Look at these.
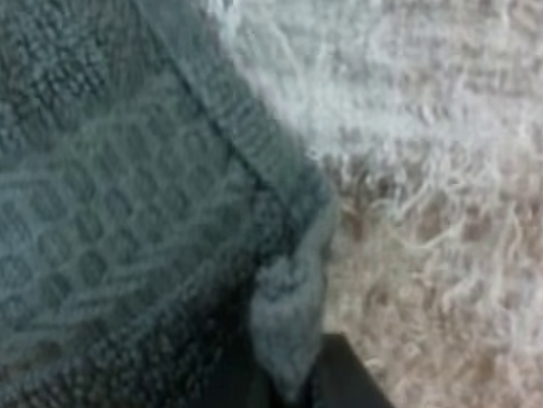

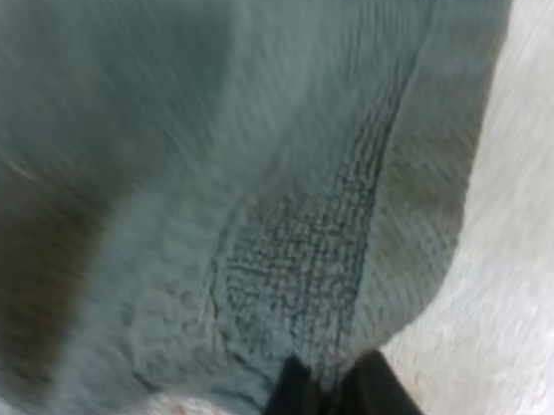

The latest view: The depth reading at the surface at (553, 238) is 191 mm.
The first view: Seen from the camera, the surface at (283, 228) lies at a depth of 137 mm.
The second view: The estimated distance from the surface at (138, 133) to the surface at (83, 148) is 12 mm.
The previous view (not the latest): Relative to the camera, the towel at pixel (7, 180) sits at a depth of 132 mm.
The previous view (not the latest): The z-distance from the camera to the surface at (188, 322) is 135 mm.
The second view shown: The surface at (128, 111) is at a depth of 135 mm.
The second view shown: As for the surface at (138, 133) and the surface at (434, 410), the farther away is the surface at (434, 410).
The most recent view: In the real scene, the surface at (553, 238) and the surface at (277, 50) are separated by 113 mm, point to point.
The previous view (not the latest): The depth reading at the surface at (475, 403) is 142 mm.
